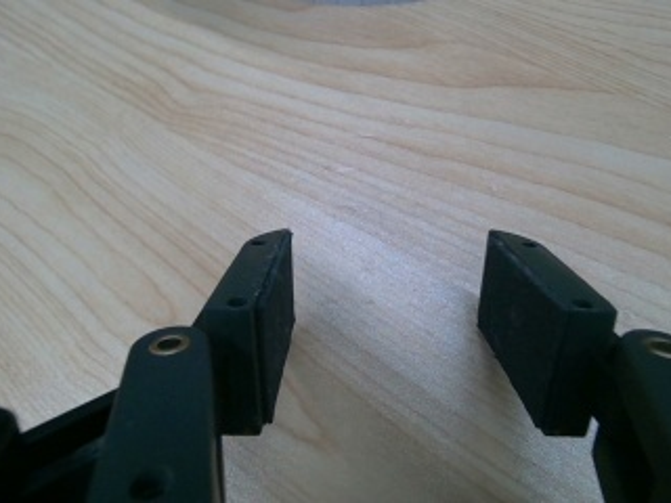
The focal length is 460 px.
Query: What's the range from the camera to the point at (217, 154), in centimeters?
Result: From the look of it, the point at (217, 154) is 14.5 centimeters from the camera.
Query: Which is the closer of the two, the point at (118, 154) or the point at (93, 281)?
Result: When the point at (118, 154) and the point at (93, 281) are compared by distance to the camera, the closer is the point at (93, 281).
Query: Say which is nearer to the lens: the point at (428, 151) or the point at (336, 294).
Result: Of the point at (428, 151) and the point at (336, 294), the one in front from the camera's view is the point at (336, 294).
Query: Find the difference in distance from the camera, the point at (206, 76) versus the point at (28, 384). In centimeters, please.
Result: Compared with the point at (28, 384), the point at (206, 76) is farther from the lens by 5.2 centimeters.
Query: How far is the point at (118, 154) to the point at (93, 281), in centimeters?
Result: The straight-line distance between the point at (118, 154) and the point at (93, 281) is 4.7 centimeters.
